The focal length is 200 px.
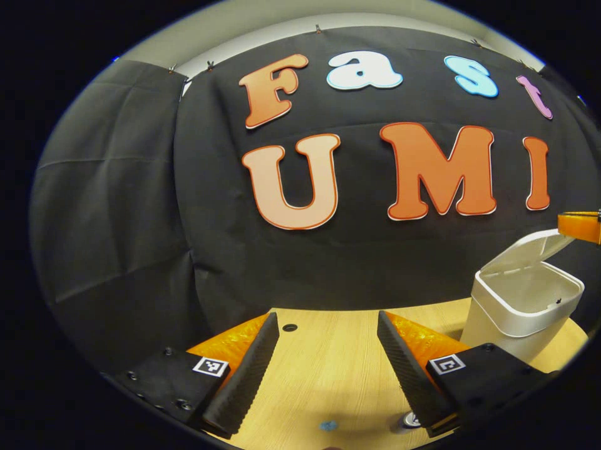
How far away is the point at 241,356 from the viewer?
81mm

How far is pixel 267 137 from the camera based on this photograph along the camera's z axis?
0.60 m

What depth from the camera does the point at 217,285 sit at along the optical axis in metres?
0.63

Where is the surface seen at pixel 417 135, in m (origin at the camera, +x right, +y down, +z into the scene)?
(0.317, -0.288, 0.436)

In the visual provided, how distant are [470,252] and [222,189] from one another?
0.85 meters

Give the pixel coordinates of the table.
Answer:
[325,382]

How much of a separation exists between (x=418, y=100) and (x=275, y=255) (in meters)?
0.74

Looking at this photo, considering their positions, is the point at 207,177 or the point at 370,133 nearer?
the point at 370,133

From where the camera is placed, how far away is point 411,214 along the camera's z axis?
48.7 centimetres

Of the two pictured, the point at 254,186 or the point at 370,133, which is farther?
the point at 254,186

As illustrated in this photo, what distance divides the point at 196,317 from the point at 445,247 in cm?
82.4

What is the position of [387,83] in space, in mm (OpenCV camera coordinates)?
(250, -508, 428)

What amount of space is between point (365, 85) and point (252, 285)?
0.87m

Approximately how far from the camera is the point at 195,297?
563mm

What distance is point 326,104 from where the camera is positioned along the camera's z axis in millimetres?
511

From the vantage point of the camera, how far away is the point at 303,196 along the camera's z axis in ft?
1.94

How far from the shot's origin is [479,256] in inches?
16.65
